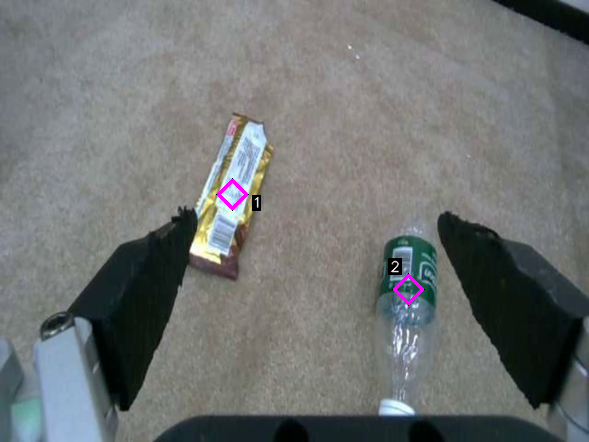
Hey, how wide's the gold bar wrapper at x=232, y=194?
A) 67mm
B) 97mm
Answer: A)
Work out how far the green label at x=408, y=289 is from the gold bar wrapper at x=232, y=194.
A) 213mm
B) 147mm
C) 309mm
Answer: A)
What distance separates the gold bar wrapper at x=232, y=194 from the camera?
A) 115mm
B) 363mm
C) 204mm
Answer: B)
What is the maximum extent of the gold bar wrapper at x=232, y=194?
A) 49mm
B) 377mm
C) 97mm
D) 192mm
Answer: D)
